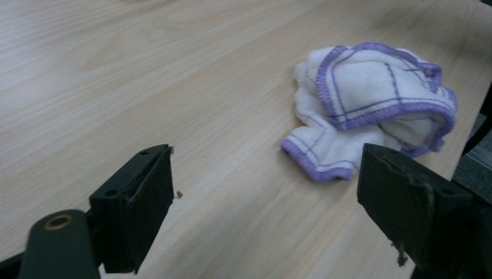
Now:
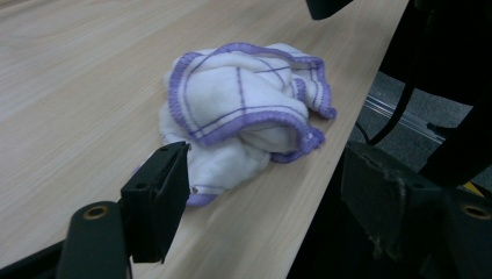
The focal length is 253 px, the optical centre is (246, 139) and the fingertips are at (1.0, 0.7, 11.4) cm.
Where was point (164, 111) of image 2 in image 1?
[303, 95]
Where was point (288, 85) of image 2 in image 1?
[426, 85]
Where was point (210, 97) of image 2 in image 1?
[365, 85]
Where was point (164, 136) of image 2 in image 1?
[309, 116]
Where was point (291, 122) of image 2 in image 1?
[449, 115]
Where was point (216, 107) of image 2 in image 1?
[369, 95]
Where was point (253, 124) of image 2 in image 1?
[411, 113]
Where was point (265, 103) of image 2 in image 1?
[420, 96]
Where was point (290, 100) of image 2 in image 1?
[438, 97]
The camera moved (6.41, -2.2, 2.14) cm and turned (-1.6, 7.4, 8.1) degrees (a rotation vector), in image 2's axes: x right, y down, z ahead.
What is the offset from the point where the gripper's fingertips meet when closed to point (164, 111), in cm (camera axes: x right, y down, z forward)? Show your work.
Same point in image 1: (303, 95)
Lens distortion: small
Without the rotation = (303, 95) rotated by (1.6, -7.4, -8.1) degrees = (263, 83)
Disparity in x = 263 − 164 = 99 px
Pixels from centre = 263 − 246 = 17 px
Depth = (focal length × move right − pixels from centre × move ahead) ÷ disparity = (253 × 6.41 − 17 × 2.14) ÷ 99 = (1621.73 − 36.38) ÷ 99 = 1585.35 ÷ 99 = 16.0 cm
Right of the camera = (x − centre x) × depth ÷ focal length = (164 − 246) × 16.0 ÷ 253 = -5.2 cm
Down from the camera = (y − centre y) × depth ÷ focal length = (111 − 139) × 16.0 ÷ 253 = -1.8 cm
From the fingertips = (right, down, depth) − fingertips = (-5.2, -1.8, 16.0) − (1.0, 0.7, 11.4) = (-6.2, -2.5, 4.6) cm
Would closing now pinch that exact spot? no
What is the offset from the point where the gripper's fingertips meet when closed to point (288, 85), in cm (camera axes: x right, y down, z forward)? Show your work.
Same point in image 1: (426, 85)
Lens distortion: small
Without the rotation = (426, 85) rotated by (1.6, -7.4, -8.1) degrees = (373, 61)
Disparity in x = 373 − 288 = 85 px
Pixels from centre = 373 − 246 = 127 px
Depth = (focal length × move right − pixels from centre × move ahead) ÷ disparity = (253 × 6.41 − 127 × 2.14) ÷ 85 = (1621.73 − 271.78) ÷ 85 = 1349.95 ÷ 85 = 15.9 cm
Right of the camera = (x − centre x) × depth ÷ focal length = (288 − 246) × 15.9 ÷ 253 = 2.6 cm
Down from the camera = (y − centre y) × depth ÷ focal length = (85 − 139) × 15.9 ÷ 253 = -3.4 cm
From the fingertips = (right, down, depth) − fingertips = (2.6, -3.4, 15.9) − (1.0, 0.7, 11.4) = (1.6, -4.1, 4.5) cm
Would closing now pinch that exact spot? no
